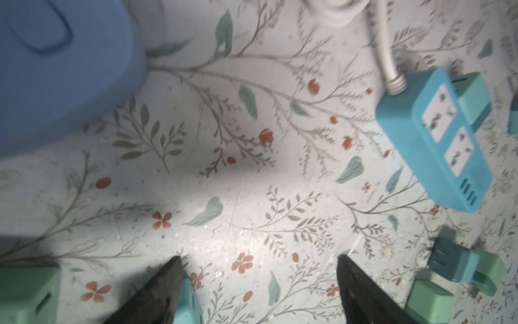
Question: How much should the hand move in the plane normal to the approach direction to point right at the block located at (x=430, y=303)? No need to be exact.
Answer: The sideways and vertical offset from the gripper's axis to the block located at (x=430, y=303) is 8in right and 6in down.

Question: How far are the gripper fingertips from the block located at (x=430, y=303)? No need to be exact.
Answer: The gap is 10in.

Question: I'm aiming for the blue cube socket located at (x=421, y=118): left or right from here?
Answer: Easy: right.

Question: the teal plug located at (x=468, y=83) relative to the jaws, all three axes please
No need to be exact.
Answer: It needs 8in right, 3in up and 5in forward.

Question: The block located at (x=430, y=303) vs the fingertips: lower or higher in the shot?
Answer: In the shot, the block located at (x=430, y=303) appears lower than the fingertips.

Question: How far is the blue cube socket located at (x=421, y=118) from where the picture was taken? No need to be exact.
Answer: The blue cube socket located at (x=421, y=118) sits about 6in away.

